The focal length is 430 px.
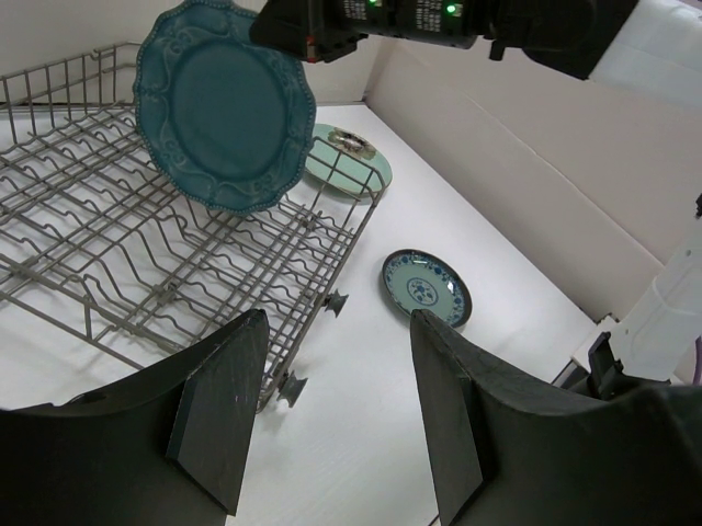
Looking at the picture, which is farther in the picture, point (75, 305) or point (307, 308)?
point (307, 308)

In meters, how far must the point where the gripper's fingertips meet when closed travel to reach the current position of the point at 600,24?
0.26

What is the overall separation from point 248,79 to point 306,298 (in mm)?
265

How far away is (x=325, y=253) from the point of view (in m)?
0.62

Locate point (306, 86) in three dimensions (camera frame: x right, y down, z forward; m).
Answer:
(-0.049, -0.188, 0.439)

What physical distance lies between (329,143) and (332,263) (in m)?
0.30

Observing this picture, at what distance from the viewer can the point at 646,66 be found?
0.920ft

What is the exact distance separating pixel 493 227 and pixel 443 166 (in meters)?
0.19

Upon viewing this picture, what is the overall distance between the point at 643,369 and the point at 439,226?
0.41m

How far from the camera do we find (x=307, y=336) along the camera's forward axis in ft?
1.71

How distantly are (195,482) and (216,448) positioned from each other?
12 millimetres

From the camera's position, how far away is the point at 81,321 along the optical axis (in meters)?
0.42

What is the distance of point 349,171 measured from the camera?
78.3 cm

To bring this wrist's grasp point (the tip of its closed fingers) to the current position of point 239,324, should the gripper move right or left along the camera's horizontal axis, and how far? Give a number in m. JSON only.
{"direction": "left", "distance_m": 0.027}

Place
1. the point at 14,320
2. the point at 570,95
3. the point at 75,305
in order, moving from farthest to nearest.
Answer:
1. the point at 570,95
2. the point at 75,305
3. the point at 14,320

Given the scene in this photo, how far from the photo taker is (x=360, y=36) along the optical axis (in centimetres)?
36.2

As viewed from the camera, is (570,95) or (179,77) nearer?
(179,77)

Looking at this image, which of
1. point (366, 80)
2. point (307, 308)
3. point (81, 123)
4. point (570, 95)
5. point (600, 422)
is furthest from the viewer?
point (366, 80)

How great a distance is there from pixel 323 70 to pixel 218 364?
928mm

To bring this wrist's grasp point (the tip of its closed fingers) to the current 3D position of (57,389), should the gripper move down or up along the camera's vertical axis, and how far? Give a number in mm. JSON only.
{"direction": "down", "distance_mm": 91}

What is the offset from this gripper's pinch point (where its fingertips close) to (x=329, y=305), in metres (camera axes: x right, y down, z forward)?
(-0.020, 0.022, 0.310)

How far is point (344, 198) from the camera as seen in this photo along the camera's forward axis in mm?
730

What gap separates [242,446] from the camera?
117 millimetres

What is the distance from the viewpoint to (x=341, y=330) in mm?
548

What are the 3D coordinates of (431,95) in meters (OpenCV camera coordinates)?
(0.172, -0.384, 0.947)

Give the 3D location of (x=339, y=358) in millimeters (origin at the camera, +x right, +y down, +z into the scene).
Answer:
(-17, 108, 518)

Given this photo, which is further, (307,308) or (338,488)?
(307,308)
